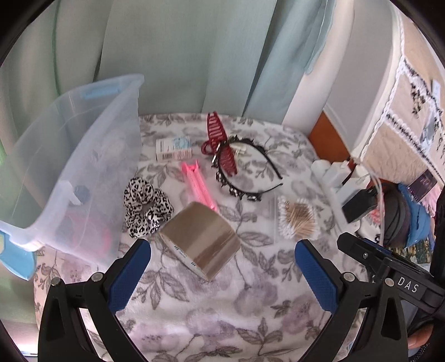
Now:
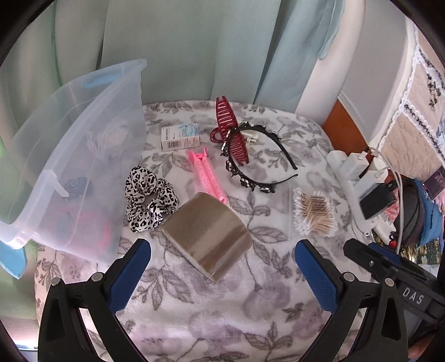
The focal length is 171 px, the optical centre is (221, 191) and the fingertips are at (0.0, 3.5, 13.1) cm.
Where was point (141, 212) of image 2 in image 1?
[139, 219]
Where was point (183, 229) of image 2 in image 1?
[180, 234]
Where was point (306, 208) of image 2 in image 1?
[290, 214]
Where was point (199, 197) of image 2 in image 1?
[193, 206]
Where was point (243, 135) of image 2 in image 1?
[232, 148]
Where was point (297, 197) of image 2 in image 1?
[282, 205]
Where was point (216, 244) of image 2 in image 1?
[209, 246]
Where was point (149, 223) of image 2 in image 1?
[147, 229]
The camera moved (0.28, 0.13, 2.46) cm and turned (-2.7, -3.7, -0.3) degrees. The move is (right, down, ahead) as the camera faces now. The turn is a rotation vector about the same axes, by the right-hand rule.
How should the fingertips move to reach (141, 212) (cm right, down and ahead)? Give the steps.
Match in image 1: (139, 219)
Lens distortion: too large to triangulate
Estimated depth ≈ 21.1 cm
Right of the camera ≈ -10.8 cm
Down from the camera ≈ 2.8 cm
Offset = (right, down, depth) - fingertips = (-10.8, 2.8, 21.1) - (0.0, 3.5, 13.1) = (-10.8, -0.7, 8.0) cm
Between the fingers? no
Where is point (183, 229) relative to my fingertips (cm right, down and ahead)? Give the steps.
Match in image 1: (180, 234)
Lens distortion: too large to triangulate
Estimated depth ≈ 14.0 cm
Right of the camera = (x - centre x) × depth / focal length = (183 - 221) × 14.0 / 171 = -3.1 cm
Down from the camera = (y - centre y) × depth / focal length = (229 - 191) × 14.0 / 171 = 3.1 cm
Offset = (right, down, depth) - fingertips = (-3.1, 3.1, 14.0) - (0.0, 3.5, 13.1) = (-3.1, -0.4, 0.9) cm
Between the fingers? maybe
